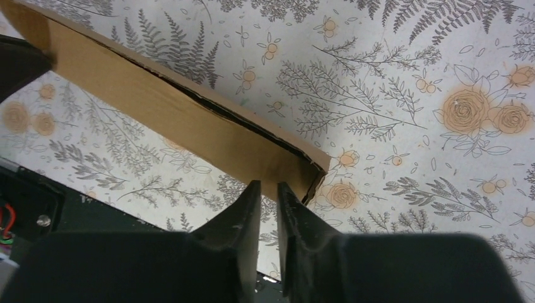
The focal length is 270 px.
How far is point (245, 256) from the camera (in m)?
0.073
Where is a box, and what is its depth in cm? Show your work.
Location: (235, 139)
Endpoints: (142, 122), (171, 71)
Size in pixels = √((171 - 142)² + (122 - 71)²) = 59 px
True size ≈ 3.6 cm
Distance = focal length × true size / size in pixels = 270 × 3.6 / 59 = 16.5 cm
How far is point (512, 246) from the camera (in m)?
0.263
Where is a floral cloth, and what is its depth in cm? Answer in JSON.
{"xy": [394, 79], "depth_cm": 26.5}
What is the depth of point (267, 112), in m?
0.286
